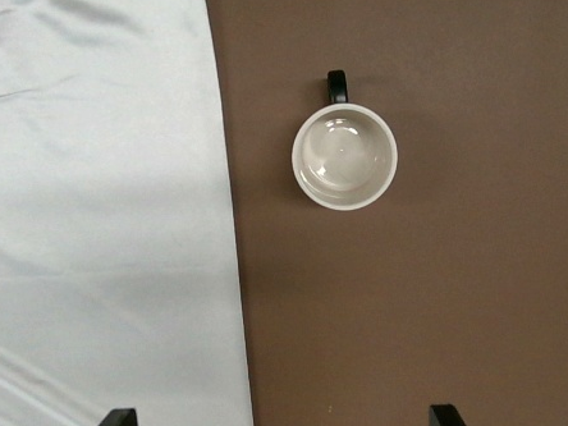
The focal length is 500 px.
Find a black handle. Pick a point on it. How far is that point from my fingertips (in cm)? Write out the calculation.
Where the fingertips would meet: at (284, 413), depth ~ 16.4 cm
Black handle: at (335, 78), depth ~ 46.1 cm
Ahead = object depth - fingertip depth = 46.1 - 16.4 = 29.7 cm
Right of the fingertips ~ 2.8 cm
Down from the fingertips ~ -20.4 cm
Straight-line distance = sqrt(ahead**2 + right**2 + down**2) = sqrt(29.7**2 + 2.8**2 + (-20.4)**2) = 36.1 cm
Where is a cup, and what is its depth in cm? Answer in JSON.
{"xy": [344, 149], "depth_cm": 52.1}
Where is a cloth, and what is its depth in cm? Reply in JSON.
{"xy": [74, 294], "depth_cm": 56.4}
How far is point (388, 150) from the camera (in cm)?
46.3
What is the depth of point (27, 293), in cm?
56.4
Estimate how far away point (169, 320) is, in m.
0.569
